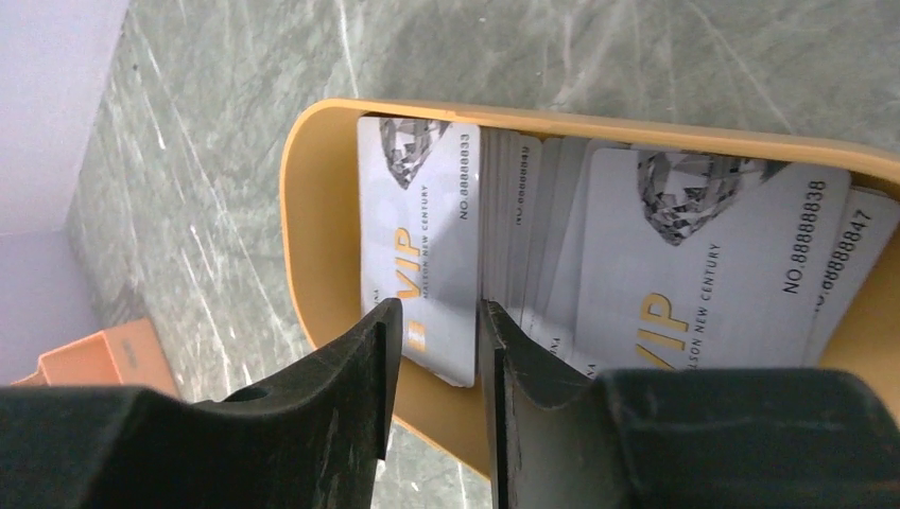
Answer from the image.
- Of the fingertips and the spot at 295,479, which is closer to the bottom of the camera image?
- the spot at 295,479
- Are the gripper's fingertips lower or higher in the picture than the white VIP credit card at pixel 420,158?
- lower
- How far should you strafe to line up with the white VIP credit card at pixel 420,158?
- left: 6 mm
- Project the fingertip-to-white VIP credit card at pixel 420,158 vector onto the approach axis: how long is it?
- 31 mm
